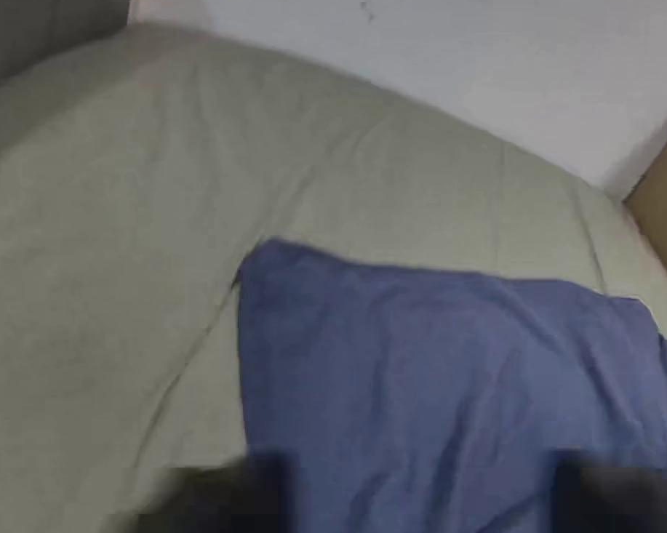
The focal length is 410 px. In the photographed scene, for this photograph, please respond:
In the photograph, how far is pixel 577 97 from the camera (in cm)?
91.0

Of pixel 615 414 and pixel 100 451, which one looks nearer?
pixel 100 451

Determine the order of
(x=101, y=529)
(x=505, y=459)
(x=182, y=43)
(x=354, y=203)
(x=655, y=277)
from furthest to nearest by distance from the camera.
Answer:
(x=182, y=43), (x=655, y=277), (x=354, y=203), (x=505, y=459), (x=101, y=529)

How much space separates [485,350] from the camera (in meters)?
0.410

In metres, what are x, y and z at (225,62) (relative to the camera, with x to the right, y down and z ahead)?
(-0.246, -0.431, 0.810)

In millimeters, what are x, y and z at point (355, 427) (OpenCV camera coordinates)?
(14, 128, 312)

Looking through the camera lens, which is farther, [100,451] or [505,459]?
[505,459]

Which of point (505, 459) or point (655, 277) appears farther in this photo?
point (655, 277)

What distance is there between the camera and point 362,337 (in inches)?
14.99

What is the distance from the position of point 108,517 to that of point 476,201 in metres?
0.658

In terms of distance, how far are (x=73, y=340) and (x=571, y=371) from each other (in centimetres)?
51.0

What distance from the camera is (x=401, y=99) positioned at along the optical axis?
953 mm

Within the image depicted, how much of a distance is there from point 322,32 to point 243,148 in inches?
21.73

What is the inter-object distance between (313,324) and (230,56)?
731 millimetres

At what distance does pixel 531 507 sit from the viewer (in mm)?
284

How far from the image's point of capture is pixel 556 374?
0.409 meters

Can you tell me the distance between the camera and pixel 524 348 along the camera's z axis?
1.400ft

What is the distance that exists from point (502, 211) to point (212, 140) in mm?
487

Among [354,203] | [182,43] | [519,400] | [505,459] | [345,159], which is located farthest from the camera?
[182,43]

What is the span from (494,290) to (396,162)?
29.7 centimetres

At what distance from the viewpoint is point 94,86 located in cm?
59.3

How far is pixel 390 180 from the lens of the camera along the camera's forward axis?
621mm

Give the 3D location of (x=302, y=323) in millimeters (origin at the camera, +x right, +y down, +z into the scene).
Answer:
(-28, 51, 376)
